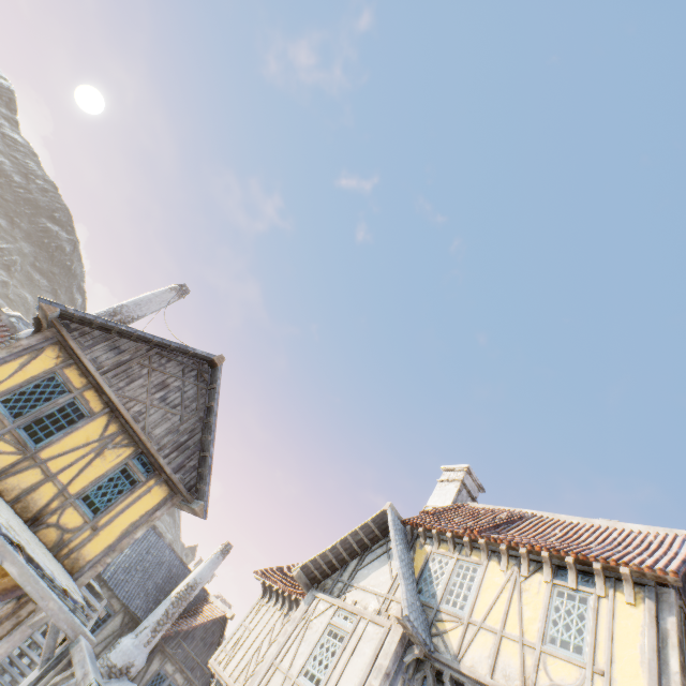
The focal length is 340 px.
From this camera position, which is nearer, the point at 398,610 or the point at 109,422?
the point at 398,610

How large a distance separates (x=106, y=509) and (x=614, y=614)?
38.9ft

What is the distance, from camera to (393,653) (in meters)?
7.78

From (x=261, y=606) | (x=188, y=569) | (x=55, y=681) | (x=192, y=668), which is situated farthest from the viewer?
(x=188, y=569)

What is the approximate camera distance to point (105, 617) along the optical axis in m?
16.8

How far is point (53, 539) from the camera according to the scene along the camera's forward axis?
8.20 m

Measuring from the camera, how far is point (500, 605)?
26.4ft

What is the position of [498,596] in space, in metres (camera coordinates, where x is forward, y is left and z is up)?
(8.22, -3.74, -6.07)

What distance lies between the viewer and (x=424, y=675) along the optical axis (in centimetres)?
800

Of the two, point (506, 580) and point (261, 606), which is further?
point (261, 606)

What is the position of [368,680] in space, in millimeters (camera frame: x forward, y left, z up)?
(7566, -556, -7436)

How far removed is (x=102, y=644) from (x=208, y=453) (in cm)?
1505

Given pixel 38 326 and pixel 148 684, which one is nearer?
pixel 38 326

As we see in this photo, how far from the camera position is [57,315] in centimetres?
881

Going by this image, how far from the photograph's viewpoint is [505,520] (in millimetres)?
10711

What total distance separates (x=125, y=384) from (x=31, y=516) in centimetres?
353

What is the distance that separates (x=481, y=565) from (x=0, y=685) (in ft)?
38.0

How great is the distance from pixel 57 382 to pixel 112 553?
466 centimetres

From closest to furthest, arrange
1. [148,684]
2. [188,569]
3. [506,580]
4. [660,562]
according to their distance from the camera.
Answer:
[660,562]
[506,580]
[148,684]
[188,569]

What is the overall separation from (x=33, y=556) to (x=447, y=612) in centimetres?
891

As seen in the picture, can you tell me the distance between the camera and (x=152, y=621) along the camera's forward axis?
1714 centimetres

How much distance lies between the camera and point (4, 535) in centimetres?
571

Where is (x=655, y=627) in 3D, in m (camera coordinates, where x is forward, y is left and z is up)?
(6.35, -5.79, -5.27)
